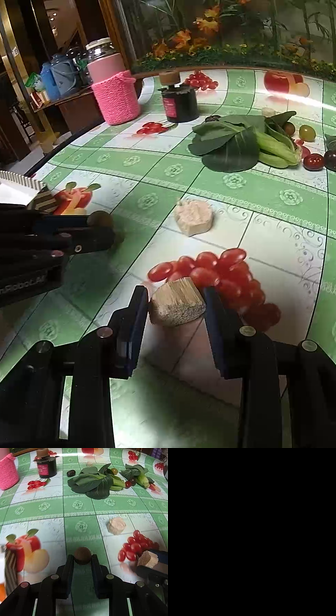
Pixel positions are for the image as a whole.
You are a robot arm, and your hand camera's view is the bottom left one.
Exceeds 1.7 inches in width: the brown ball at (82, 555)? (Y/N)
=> N.
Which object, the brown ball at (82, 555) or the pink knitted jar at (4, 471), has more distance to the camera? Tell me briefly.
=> The pink knitted jar, by depth.
